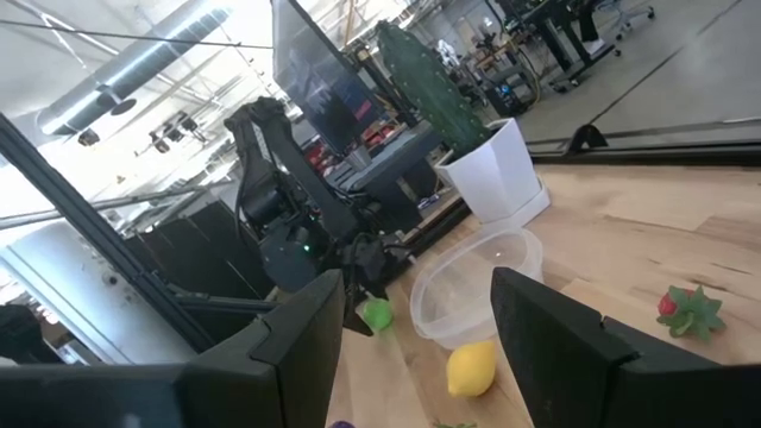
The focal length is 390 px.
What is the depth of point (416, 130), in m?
1.432
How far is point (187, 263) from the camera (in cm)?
488.7
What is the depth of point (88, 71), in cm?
366.2
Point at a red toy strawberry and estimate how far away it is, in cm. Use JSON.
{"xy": [687, 309], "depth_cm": 26.3}
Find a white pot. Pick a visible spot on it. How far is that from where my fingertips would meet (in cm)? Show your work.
Where the fingertips would meet: pixel (420, 281), depth: about 10.9 cm
White pot: pixel (492, 176), depth: about 56.2 cm
Forward = object depth - fingertip depth = 56.2 - 10.9 = 45.3 cm
Right of the fingertips: about 15.0 cm
Down from the fingertips: about -7.6 cm
Distance = sqrt(forward^2 + right^2 + down^2) = sqrt(45.3^2 + 15.0^2 + (-7.6)^2) = 48.3 cm
